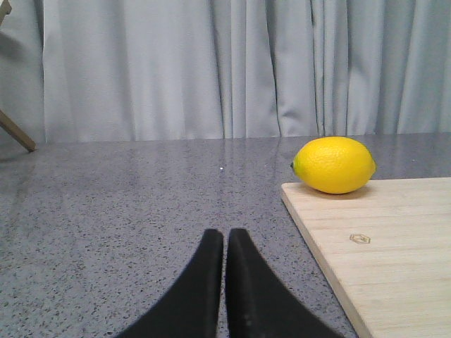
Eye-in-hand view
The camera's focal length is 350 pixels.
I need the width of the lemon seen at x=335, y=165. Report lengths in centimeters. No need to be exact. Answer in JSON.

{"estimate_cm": 6}

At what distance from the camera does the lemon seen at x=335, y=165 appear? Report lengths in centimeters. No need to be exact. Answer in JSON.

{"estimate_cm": 37}

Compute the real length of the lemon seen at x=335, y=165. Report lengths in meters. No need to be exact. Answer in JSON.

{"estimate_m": 0.09}

